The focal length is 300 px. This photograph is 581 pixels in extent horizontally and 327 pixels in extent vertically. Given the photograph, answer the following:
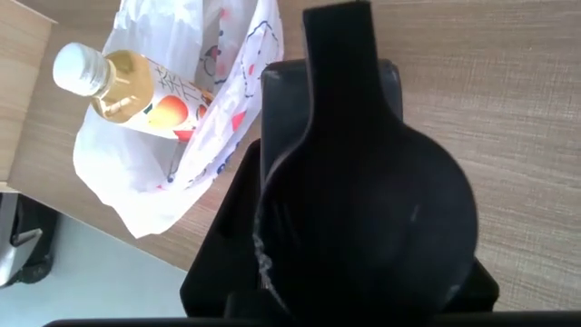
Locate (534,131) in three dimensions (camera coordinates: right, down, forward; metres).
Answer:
(0.209, -0.026, 0.245)

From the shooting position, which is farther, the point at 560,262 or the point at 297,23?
the point at 297,23

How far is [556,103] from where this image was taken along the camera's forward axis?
0.243m

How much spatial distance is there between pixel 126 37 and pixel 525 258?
50.1 cm

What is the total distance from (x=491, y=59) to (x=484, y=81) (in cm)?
2.2

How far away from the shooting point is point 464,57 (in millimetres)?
278

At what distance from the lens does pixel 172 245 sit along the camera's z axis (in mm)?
366

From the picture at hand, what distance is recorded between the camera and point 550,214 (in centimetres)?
23.0

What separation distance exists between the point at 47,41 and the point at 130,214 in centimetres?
47.3

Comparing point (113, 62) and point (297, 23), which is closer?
point (113, 62)

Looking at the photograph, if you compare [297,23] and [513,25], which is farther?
[297,23]

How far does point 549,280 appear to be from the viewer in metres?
0.223

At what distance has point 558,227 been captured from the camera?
227 millimetres

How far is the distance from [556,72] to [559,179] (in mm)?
93

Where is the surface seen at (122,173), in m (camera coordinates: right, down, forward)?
(-0.206, 0.014, 0.362)

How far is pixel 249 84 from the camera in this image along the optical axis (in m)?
0.315

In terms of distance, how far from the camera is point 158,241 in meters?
0.376

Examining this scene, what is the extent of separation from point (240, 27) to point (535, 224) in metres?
0.359

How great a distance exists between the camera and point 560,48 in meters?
0.249

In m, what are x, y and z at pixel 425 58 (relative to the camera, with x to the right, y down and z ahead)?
(0.138, -0.104, 0.292)

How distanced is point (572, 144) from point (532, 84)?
59 mm
